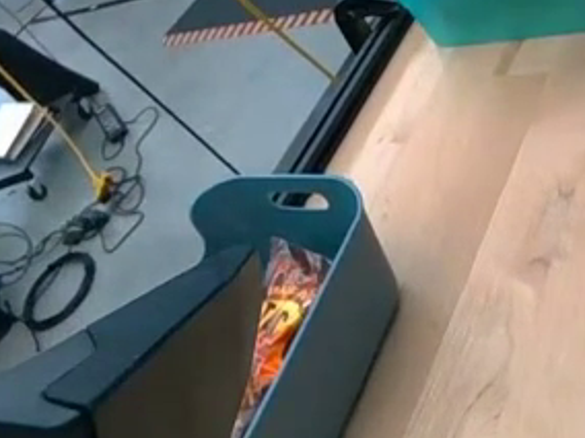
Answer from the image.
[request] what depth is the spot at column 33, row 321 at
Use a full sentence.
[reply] The spot at column 33, row 321 appears at a camera distance of 2.370 m.
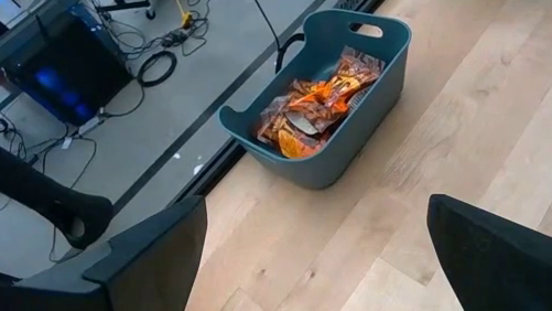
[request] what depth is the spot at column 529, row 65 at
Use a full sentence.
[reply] The spot at column 529, row 65 appears at a camera distance of 0.385 m.
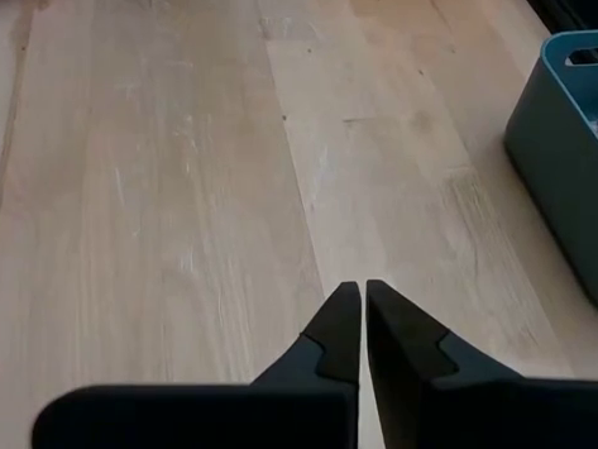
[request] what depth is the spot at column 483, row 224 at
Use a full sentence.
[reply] The spot at column 483, row 224 appears at a camera distance of 0.287 m.
